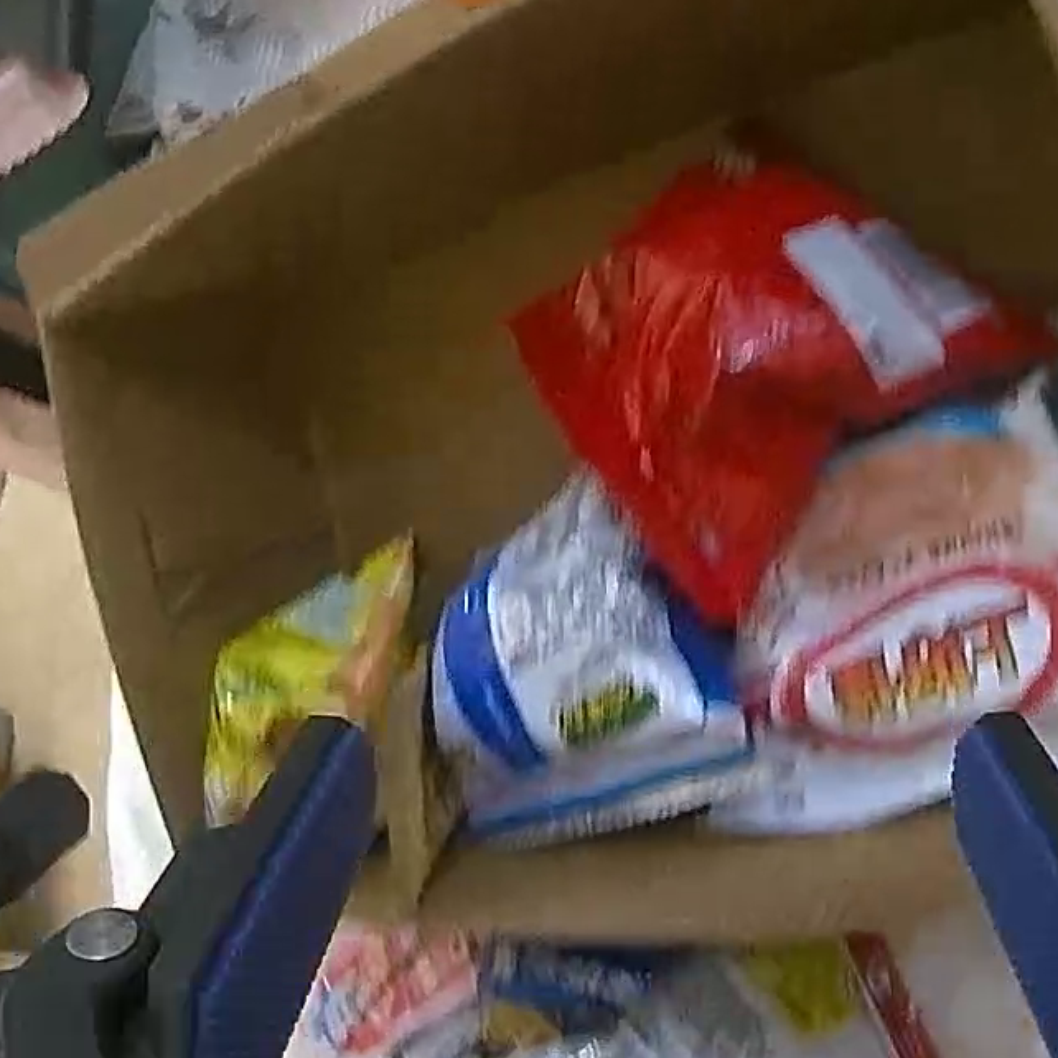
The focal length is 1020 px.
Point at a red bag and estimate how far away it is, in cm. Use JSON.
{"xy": [763, 322], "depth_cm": 19.6}
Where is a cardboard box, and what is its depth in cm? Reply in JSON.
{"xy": [277, 351], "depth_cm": 34.3}
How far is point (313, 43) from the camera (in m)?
0.569
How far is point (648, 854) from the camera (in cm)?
22.6
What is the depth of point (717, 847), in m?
0.220
